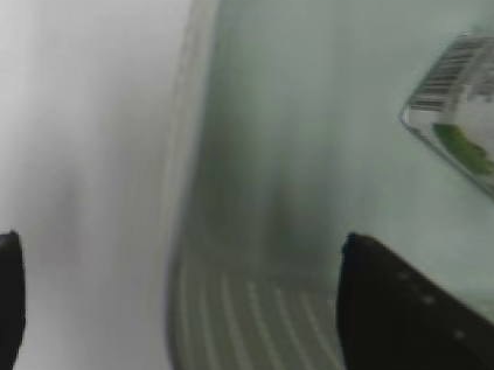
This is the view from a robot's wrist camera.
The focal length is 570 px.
Prompt: To point directly at the milk at <484, 124>, which way does the arm need to shift in the wrist camera view, upward or downward?
Response: Up

Prompt: For alignment with the milk at <484, 124>, would you move the gripper left or right?
Response: Right

Prompt: How far is the milk at <484, 124> in front of your fingers, counting only the direction they point (m)?
Response: About 0.065 m

